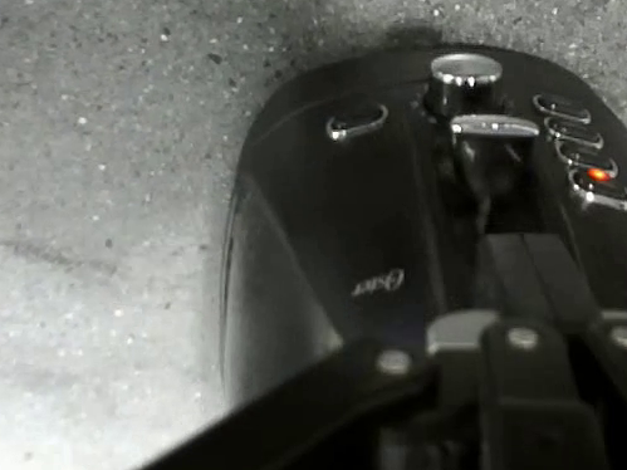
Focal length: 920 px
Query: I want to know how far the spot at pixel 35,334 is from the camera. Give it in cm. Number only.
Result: 41.5
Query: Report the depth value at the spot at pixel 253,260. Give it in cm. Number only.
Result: 29.4
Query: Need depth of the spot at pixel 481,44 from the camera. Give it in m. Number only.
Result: 0.360
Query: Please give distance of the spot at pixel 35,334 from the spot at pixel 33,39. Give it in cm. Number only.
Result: 13.9
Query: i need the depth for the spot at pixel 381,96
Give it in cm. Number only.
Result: 30.6
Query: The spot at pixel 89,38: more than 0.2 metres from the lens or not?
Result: yes
